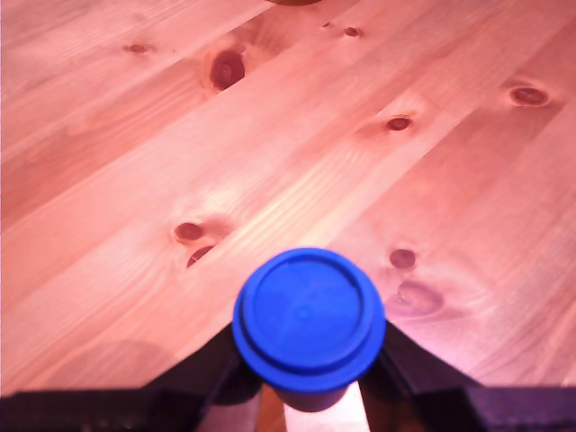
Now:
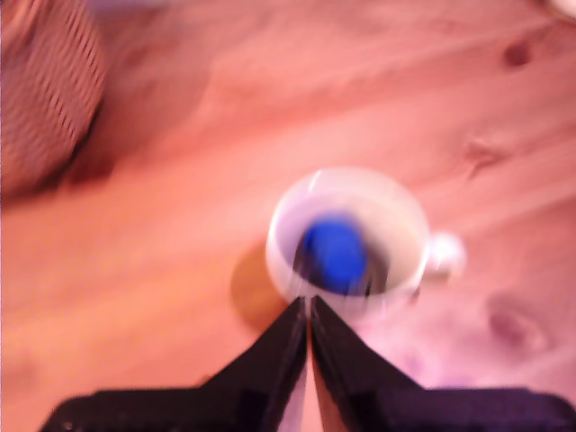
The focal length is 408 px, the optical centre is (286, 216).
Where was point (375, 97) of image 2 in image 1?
[38, 192]
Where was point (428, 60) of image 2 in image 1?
[112, 110]
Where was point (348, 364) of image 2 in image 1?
on the gripper
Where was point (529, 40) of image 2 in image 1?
[238, 45]
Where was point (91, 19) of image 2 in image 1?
out of view
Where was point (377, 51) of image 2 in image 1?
[37, 116]
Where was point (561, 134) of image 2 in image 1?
[291, 170]
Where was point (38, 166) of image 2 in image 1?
out of view
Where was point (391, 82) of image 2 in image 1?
[61, 159]
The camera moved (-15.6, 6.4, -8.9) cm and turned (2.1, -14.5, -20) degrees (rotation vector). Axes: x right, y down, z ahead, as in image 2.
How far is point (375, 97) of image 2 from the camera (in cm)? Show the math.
Same point in image 1: (38, 192)
Lens distortion: small
Corrected for the turn = (38, 192) rotated by (-2.1, 14.5, 20) degrees = (179, 151)
Disparity in x = 179 - 375 = -196 px
Pixels from centre = 179 - 286 = -107 px
Depth = (focal length * move right - pixels from centre * move ahead) / disparity = (408 * (-15.6) - (-107) * (-8.9)) / (-196) = (-6364.8 - 952.3) / (-196) = -7317.1 / (-196) = 37.3 cm
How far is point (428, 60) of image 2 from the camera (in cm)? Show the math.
Same point in image 1: (112, 110)
Lens distortion: small
Corrected for the turn = (112, 110) rotated by (-2.1, 14.5, 20) degrees = (263, 99)
Disparity in x = 263 - 428 = -165 px
Pixels from centre = 263 - 286 = -23 px
Depth = (focal length * move right - pixels from centre * move ahead) / disparity = (408 * (-15.6) - (-23) * (-8.9)) / (-165) = (-6364.8 - 204.7) / (-165) = -6569.5 / (-165) = 39.8 cm
